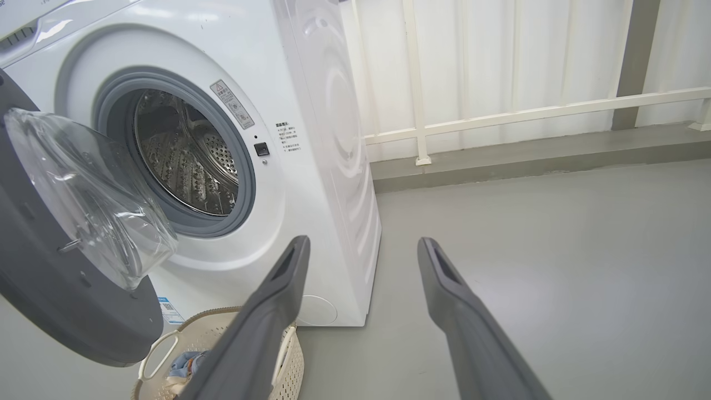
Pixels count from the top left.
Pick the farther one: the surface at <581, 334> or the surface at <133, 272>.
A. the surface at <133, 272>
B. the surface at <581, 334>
B

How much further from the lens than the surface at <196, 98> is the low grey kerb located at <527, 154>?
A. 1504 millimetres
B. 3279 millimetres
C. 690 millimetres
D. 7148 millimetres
C

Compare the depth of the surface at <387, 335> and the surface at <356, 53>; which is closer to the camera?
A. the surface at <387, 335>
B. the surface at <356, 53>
A

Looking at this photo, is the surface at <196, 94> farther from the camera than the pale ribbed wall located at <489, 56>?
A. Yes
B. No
B

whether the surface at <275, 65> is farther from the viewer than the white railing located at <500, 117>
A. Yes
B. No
B

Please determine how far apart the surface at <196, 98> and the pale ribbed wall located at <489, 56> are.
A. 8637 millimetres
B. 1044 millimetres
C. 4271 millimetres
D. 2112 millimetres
B

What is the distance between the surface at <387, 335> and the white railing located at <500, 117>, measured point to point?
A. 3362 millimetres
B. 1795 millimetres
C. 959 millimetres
C

